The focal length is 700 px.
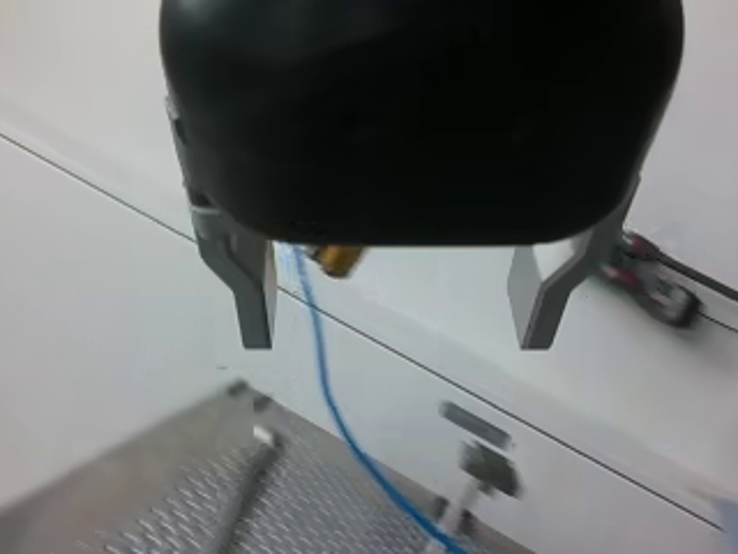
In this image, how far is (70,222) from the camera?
1.277 m

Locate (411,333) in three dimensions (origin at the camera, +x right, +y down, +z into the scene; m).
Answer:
(0.082, 0.109, 1.343)

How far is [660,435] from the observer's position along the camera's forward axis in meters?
1.360

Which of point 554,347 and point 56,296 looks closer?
point 56,296

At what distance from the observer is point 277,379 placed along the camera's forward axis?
48.35 inches

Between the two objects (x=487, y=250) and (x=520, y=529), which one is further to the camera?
(x=487, y=250)

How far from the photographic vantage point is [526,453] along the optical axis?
116.2 centimetres

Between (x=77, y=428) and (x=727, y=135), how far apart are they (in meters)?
1.328

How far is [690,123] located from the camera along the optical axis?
133.0cm

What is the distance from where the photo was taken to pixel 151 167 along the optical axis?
4.969 feet

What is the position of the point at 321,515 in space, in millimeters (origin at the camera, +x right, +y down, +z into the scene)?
(-39, 196, 570)

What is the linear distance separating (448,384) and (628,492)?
0.332m

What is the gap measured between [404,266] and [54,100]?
0.862 meters

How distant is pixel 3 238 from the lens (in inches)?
51.42

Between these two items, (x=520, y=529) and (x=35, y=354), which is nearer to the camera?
(x=520, y=529)

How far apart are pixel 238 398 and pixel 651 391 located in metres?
0.937

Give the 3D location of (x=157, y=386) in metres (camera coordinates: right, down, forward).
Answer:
(-0.389, 0.202, 1.274)

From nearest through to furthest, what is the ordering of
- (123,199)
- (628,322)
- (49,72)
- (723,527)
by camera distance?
(723,527)
(123,199)
(628,322)
(49,72)

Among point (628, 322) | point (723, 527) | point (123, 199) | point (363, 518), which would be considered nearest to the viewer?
point (363, 518)

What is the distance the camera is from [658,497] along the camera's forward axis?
112.8cm

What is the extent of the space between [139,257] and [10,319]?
299 mm

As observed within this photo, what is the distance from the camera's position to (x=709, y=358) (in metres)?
1.340

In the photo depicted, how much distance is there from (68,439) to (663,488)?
1.065 m
